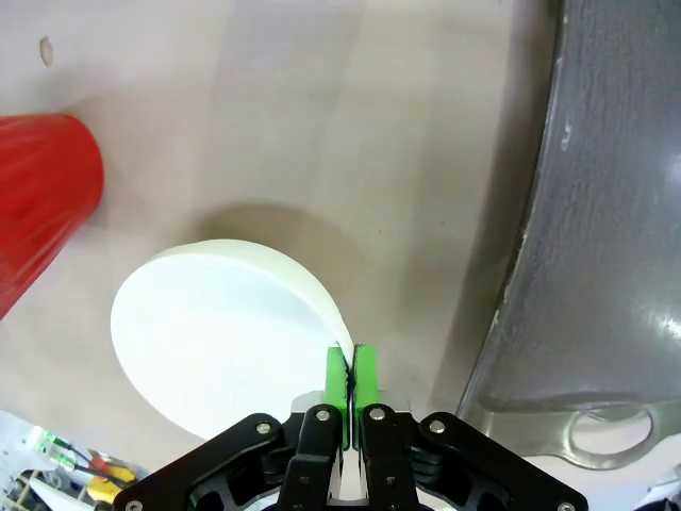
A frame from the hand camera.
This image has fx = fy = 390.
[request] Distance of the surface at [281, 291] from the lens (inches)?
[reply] ~6.0 inches
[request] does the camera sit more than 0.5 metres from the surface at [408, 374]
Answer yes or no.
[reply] no
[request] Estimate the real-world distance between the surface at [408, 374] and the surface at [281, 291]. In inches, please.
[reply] ~4.0 inches
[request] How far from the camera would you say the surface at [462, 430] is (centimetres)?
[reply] ~9.2 centimetres
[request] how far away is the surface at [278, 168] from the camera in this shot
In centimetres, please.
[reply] ~16.2 centimetres
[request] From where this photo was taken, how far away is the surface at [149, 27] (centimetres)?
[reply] ~13.2 centimetres
